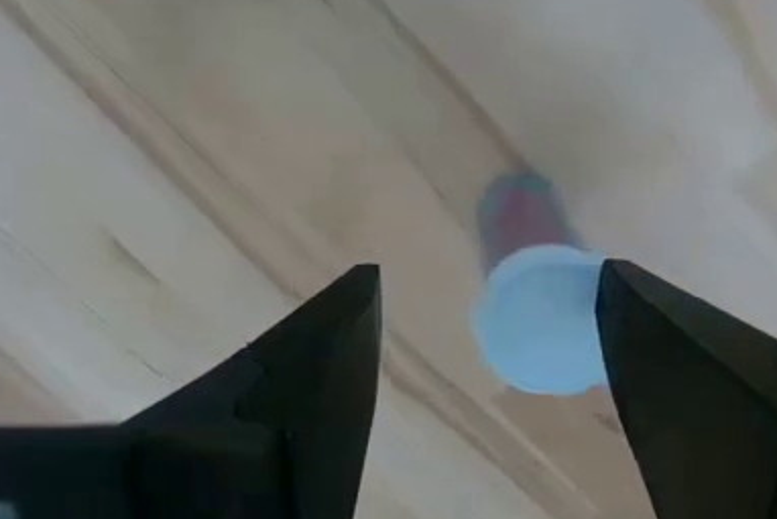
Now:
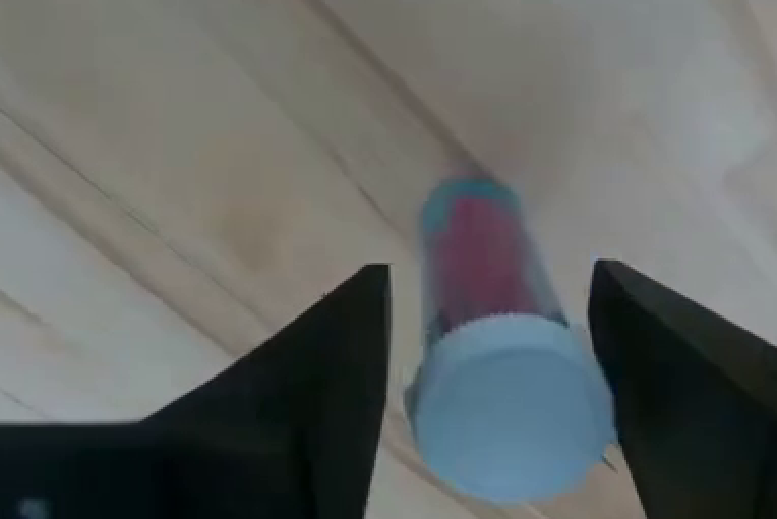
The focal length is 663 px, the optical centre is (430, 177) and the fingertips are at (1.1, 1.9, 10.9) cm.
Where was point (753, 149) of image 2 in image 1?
[758, 158]
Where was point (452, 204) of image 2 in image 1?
[505, 195]
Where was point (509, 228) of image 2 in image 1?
[551, 216]
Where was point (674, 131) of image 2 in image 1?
[690, 141]
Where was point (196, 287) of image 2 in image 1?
[287, 257]
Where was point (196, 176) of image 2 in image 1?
[297, 166]
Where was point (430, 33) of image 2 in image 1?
[492, 58]
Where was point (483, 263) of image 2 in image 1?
[526, 245]
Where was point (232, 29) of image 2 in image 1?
[337, 52]
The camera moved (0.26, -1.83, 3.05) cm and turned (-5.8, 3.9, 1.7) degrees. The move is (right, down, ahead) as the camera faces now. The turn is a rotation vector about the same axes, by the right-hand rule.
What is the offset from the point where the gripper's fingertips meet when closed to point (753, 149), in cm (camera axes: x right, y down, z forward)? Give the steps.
Match in image 1: (758, 158)
Lens distortion: small
With the camera's turn undone = (758, 158) rotated by (5.8, -3.9, -1.7) degrees = (704, 83)
Shift in y = 83 − 149 = -66 px
Pixels from centre = 83 − 177 = -94 px
Depth = (focal length × move down − pixels from centre × move ahead) / shift = (663 × (-1.83) − (-94) × 3.05) / (-66) = (-1213.29 − (-286.7)) / (-66) = -926.59 / (-66) = 14.0 cm
Right of the camera = (x − centre x) × depth / focal length = (753 − 430) × 14.0 / 663 = 6.8 cm
Down from the camera = (y − centre y) × depth / focal length = (149 − 177) × 14.0 / 663 = -0.6 cm
From the fingertips = (right, down, depth) − fingertips = (6.8, -0.6, 14.0) − (1.1, 1.9, 10.9) = (5.7, -2.5, 3.1) cm
If I closed now, would that point be between the fingertips? no
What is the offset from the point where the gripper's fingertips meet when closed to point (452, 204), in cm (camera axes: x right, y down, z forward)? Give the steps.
Match in image 1: (505, 195)
Lens distortion: small
With the camera's turn undone = (505, 195) rotated by (5.8, -3.9, -1.7) degrees = (459, 126)
Shift in y = 126 − 204 = -78 px
Pixels from centre = 126 − 177 = -51 px
Depth = (focal length × move down − pixels from centre × move ahead) / shift = (663 × (-1.83) − (-51) × 3.05) / (-78) = (-1213.29 − (-155.55)) / (-78) = -1057.74 / (-78) = 13.6 cm
Right of the camera = (x − centre x) × depth / focal length = (452 − 430) × 13.6 / 663 = 0.5 cm
Down from the camera = (y − centre y) × depth / focal length = (204 − 177) × 13.6 / 663 = 0.6 cm
From the fingertips = (right, down, depth) − fingertips = (0.5, 0.6, 13.6) − (1.1, 1.9, 10.9) = (-0.6, -1.3, 2.7) cm
If I closed now, would that point be between the fingertips? no
